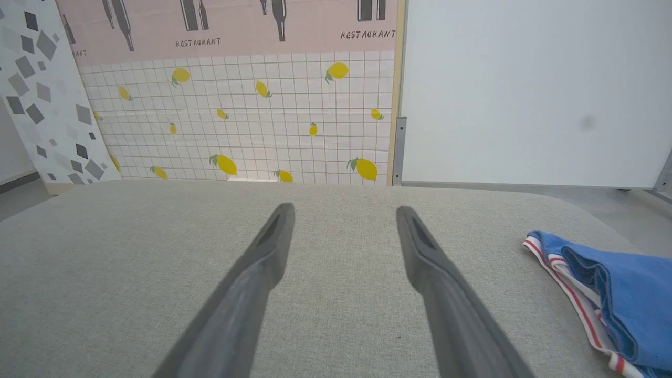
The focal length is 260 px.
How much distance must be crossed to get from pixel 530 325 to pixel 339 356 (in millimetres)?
175

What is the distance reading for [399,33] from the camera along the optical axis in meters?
0.814

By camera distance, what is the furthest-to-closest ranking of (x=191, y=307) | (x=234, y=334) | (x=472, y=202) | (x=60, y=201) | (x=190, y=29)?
(x=190, y=29), (x=60, y=201), (x=472, y=202), (x=191, y=307), (x=234, y=334)

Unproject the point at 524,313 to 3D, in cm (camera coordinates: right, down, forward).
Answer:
(17.9, 12.0, 24.3)

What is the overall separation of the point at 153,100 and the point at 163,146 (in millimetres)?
192

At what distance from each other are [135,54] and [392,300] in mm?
1225

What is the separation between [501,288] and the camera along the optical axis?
0.879 feet

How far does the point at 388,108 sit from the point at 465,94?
324 millimetres

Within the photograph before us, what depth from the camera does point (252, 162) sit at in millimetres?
1078

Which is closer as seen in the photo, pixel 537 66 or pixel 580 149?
pixel 537 66

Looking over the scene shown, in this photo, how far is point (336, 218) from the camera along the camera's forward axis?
1.274 feet

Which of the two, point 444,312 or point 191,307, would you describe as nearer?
point 444,312

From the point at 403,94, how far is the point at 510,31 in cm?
40.3

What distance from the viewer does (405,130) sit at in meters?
1.004

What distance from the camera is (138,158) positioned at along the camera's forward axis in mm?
1156

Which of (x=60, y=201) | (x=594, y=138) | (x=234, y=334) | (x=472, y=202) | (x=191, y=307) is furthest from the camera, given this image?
(x=594, y=138)

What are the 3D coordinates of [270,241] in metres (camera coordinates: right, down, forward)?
(-0.023, 0.019, 0.092)

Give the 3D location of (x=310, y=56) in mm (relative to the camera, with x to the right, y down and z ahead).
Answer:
(-88, -441, 875)

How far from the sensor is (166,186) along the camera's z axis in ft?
1.732

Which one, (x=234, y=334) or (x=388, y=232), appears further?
(x=388, y=232)

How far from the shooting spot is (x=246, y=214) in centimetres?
40.5

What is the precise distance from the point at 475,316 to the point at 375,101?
0.912m

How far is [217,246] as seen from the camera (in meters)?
0.335
